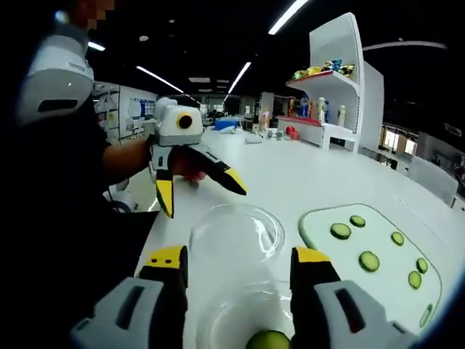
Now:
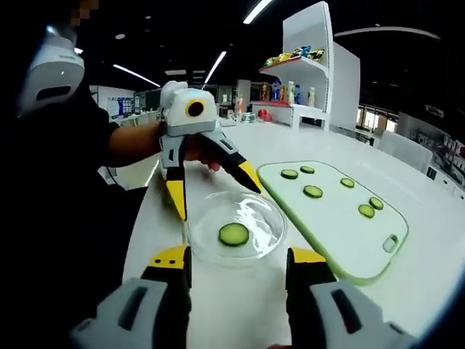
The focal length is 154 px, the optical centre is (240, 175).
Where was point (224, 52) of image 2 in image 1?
[249, 63]
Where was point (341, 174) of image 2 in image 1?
[388, 224]
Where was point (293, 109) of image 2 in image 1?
[323, 128]
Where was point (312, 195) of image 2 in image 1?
[367, 268]
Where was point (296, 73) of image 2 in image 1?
[325, 89]
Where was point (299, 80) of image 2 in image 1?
[329, 96]
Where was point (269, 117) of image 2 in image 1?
[296, 135]
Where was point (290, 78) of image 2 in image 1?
[320, 94]
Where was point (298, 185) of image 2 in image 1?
[351, 249]
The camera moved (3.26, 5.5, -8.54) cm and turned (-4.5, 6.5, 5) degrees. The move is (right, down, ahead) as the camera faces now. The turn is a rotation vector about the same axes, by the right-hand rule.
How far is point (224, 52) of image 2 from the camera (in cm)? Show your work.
Same point in image 1: (249, 63)
Lens distortion: too large to triangulate
Depth by eye ≈ 369.0 cm
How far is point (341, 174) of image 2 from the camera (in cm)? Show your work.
Same point in image 1: (388, 224)
Lens distortion: too large to triangulate
Depth by eye ≈ 29.4 cm
